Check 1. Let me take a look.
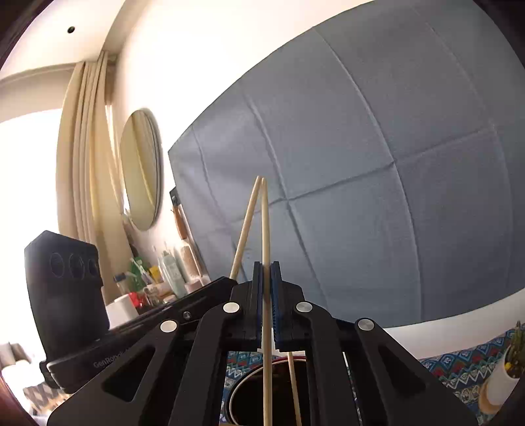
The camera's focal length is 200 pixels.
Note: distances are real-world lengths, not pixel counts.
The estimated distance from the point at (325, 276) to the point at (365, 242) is 11.0 centimeters.
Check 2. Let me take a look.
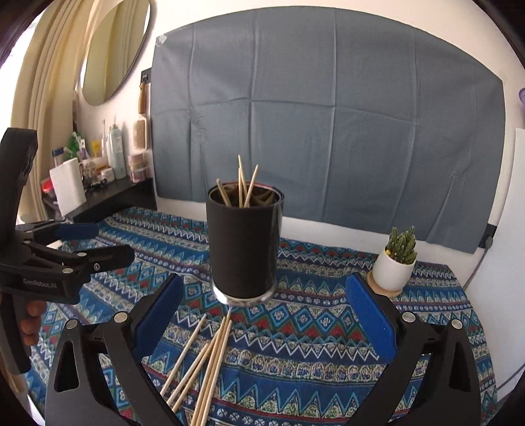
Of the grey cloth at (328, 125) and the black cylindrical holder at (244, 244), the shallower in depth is the black cylindrical holder.
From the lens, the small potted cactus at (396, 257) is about 30.1 centimeters away.
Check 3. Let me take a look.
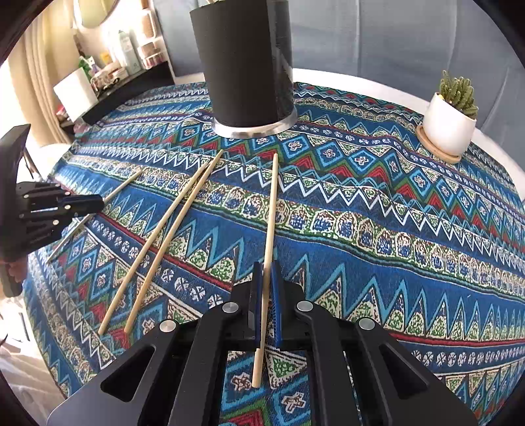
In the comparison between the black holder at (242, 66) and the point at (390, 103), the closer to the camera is the black holder at (242, 66).
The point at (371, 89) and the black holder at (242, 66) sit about 34.9 centimeters from each other.
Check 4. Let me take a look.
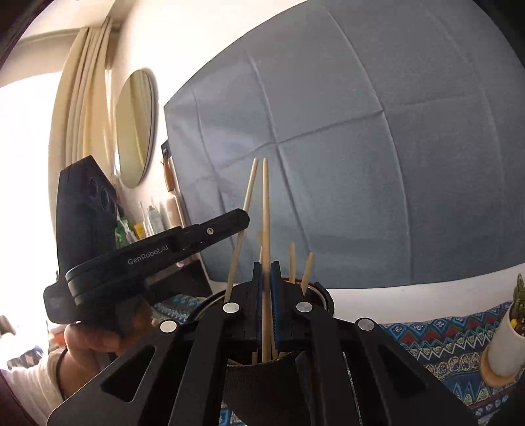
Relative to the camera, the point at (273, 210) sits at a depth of 42.0 centimeters.
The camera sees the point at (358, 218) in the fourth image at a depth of 31.9 centimeters.
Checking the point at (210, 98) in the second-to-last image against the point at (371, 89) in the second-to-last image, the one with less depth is the point at (210, 98) in the second-to-last image.
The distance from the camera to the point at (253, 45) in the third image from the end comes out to 38.6 centimeters.
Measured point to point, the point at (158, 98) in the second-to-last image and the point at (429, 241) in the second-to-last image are 57.0 centimeters apart.
